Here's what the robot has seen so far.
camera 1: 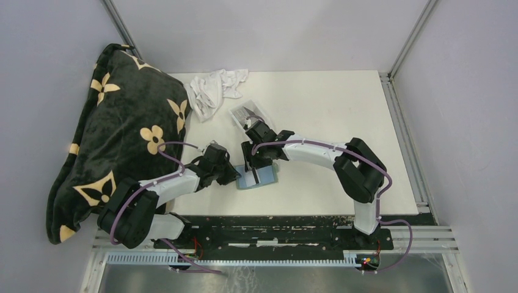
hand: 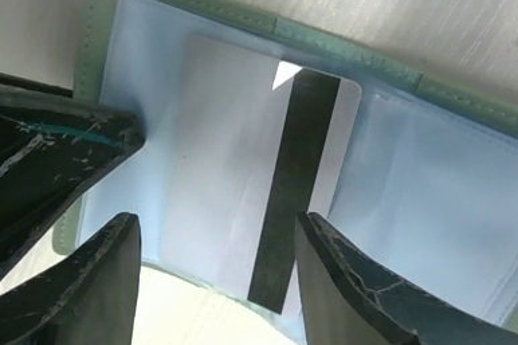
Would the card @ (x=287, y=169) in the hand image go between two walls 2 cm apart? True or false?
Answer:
False.
